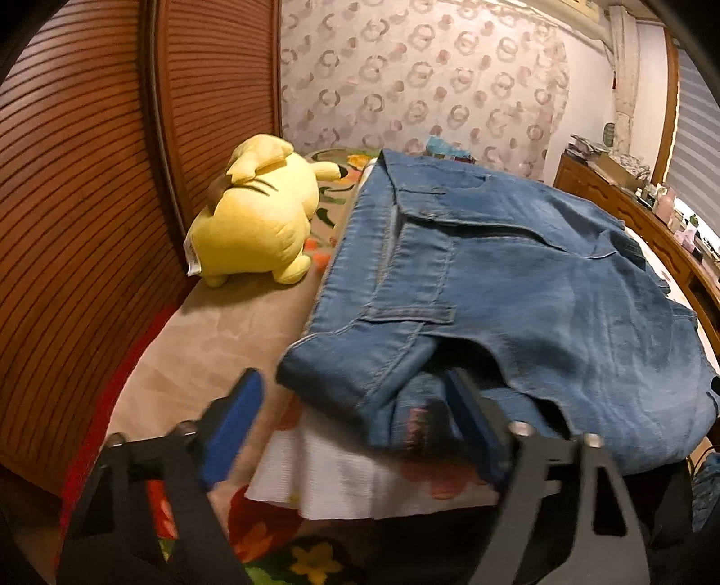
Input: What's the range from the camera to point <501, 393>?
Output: Depth: 11.5 centimetres.
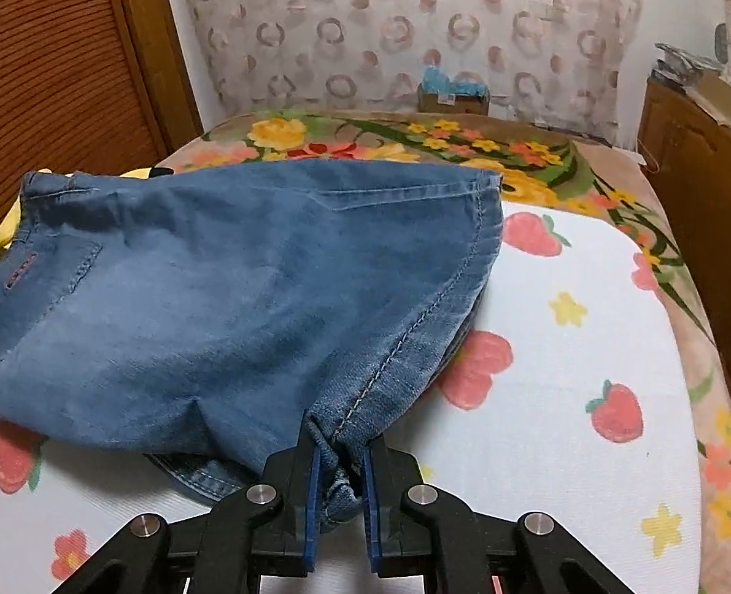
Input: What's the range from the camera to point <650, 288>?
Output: Depth: 21.9 centimetres.
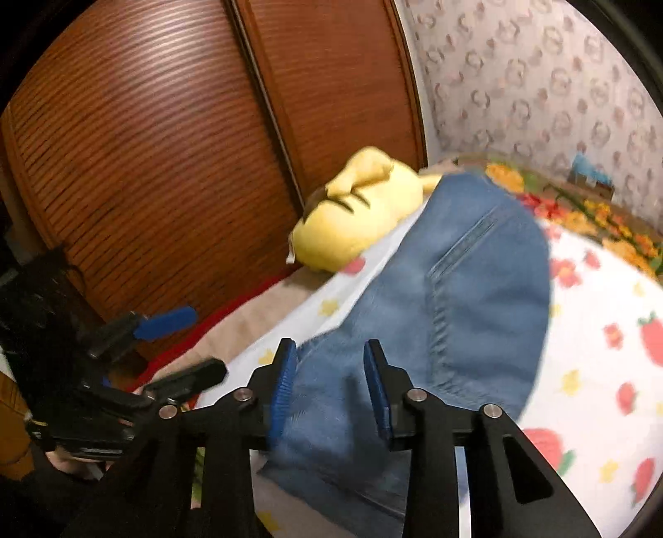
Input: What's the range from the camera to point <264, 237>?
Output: Depth: 62.9 centimetres.
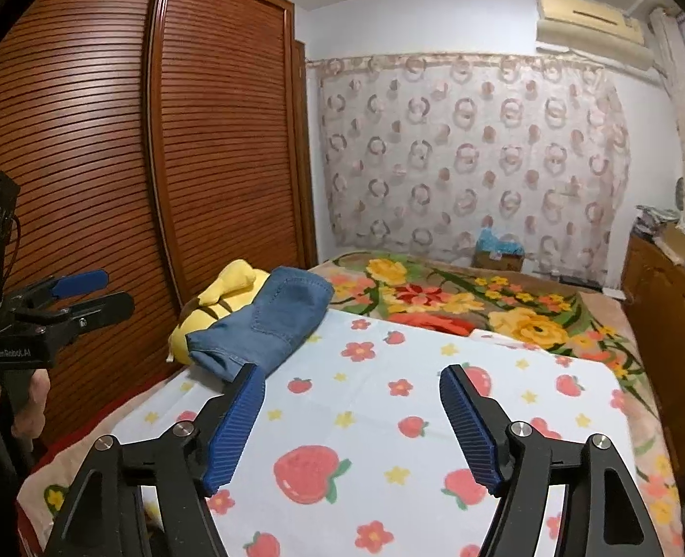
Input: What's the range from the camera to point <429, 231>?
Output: Depth: 197.5 centimetres.
